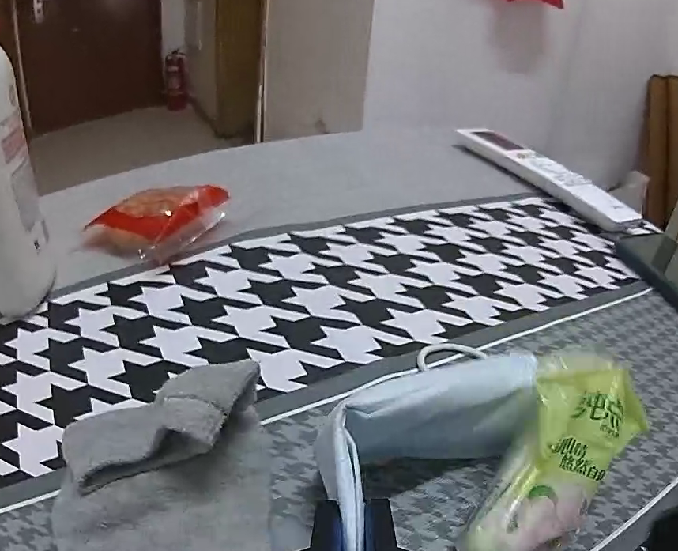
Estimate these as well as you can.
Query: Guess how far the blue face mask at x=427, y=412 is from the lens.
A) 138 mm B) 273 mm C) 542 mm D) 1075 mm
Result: A
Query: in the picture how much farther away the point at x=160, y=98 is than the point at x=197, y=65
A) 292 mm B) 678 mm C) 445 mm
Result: C
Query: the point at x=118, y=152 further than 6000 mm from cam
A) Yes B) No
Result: B
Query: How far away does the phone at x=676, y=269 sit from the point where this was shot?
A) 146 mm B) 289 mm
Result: B
